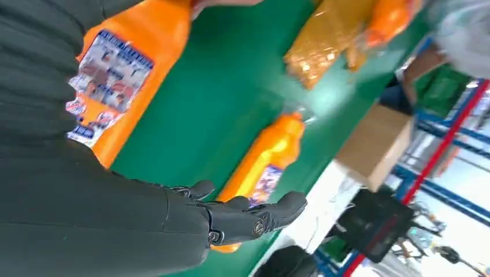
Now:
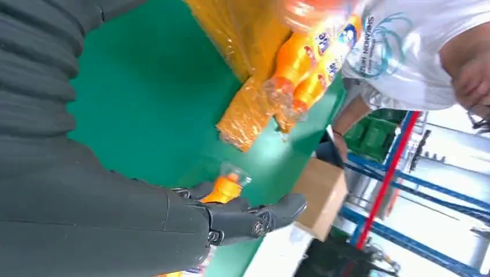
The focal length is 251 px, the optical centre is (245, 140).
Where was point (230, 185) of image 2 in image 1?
[293, 123]
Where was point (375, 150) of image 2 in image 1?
[440, 104]
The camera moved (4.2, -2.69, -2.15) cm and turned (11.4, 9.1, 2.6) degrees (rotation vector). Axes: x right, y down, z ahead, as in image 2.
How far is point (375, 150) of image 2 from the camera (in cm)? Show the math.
In image 1: (440, 104)
Lens distortion: small
Without the rotation = (440, 104) rotated by (-11.4, -9.1, -2.6) degrees = (380, 148)
Disparity in x = 380 − 375 = 5 px, too small to triangulate
Depth by eye ≈ 230.4 cm
